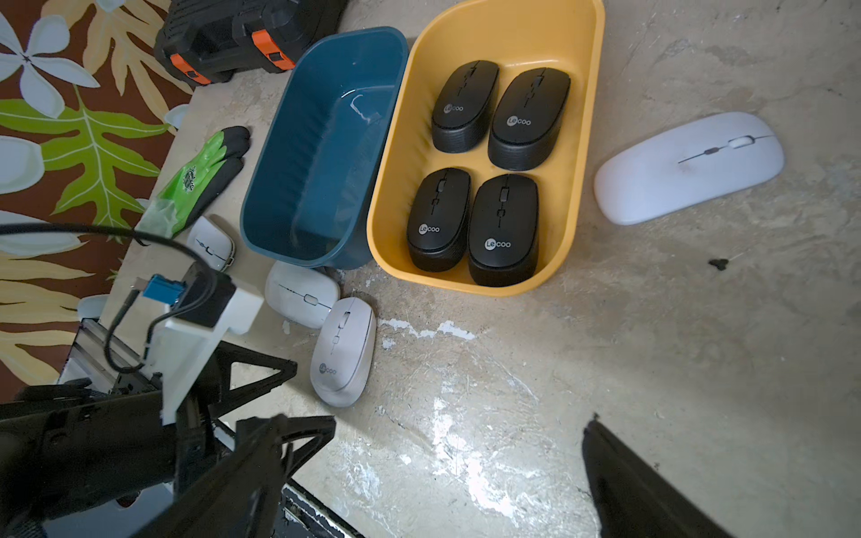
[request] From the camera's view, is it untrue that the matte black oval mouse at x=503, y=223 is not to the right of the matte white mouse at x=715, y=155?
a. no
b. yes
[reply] a
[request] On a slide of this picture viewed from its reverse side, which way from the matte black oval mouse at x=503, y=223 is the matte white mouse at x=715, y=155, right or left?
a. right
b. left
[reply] b
